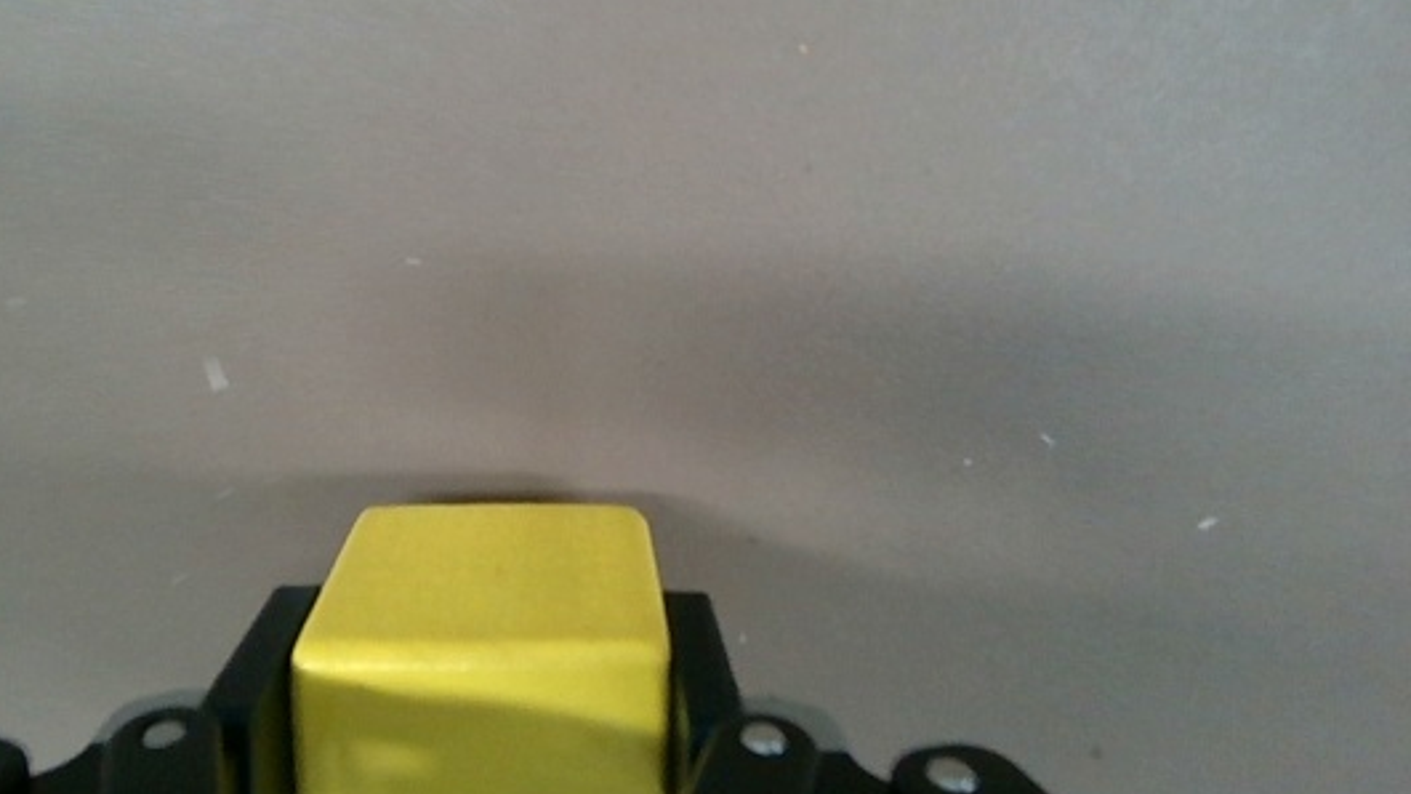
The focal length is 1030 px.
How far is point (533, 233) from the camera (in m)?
0.188
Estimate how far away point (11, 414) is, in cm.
19.6
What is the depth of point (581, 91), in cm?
18.3
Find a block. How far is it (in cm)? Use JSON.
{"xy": [485, 654], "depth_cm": 13.0}
